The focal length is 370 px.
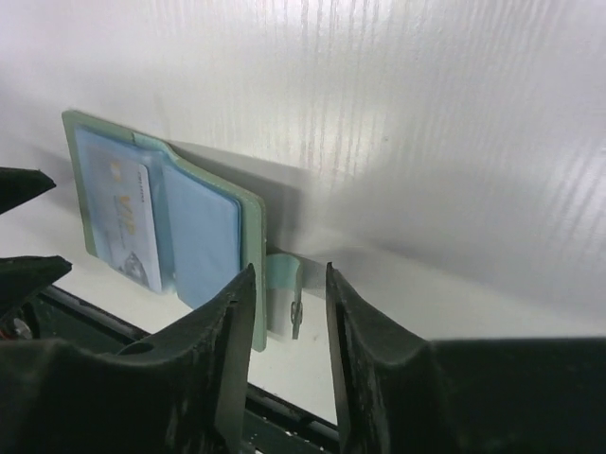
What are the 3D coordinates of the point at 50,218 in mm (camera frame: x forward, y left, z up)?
(290, 201, 8)

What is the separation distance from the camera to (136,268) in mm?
242

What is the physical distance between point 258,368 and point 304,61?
0.626 feet

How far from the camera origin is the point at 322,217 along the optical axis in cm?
17.2

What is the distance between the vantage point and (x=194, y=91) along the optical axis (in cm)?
17.5

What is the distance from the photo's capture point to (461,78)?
12.3cm

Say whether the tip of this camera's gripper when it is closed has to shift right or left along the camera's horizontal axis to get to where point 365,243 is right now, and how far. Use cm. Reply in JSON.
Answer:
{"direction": "right", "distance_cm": 3.3}

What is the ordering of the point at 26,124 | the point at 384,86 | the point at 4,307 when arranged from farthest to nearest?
1. the point at 26,124
2. the point at 4,307
3. the point at 384,86

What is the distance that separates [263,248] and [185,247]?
0.189ft

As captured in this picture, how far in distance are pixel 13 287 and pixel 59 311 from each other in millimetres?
201

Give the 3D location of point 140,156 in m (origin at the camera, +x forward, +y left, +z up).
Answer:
(0.197, 0.088, 0.039)

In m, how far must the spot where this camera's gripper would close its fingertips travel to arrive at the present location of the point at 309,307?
0.057

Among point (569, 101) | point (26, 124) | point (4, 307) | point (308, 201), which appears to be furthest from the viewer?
point (26, 124)

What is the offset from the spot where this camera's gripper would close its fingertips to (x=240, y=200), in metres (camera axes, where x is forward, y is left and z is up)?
(0.022, 0.024, 0.033)

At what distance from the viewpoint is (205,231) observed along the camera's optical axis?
193 mm

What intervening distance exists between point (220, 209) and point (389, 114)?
9.0cm

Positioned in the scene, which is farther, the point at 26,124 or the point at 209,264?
the point at 26,124

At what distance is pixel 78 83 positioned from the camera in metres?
0.210

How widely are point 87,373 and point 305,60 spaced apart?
5.30 inches

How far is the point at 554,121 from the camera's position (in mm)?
116

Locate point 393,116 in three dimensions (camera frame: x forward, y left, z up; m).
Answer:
(0.138, -0.033, 0.042)

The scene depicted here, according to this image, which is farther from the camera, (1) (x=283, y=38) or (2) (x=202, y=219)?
(2) (x=202, y=219)

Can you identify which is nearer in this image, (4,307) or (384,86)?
(384,86)

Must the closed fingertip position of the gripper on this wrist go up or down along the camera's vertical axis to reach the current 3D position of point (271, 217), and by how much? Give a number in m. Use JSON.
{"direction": "up", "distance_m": 0.026}

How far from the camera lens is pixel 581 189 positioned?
12.1 centimetres

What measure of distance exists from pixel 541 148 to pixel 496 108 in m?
0.020

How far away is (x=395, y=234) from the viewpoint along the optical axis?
158 millimetres
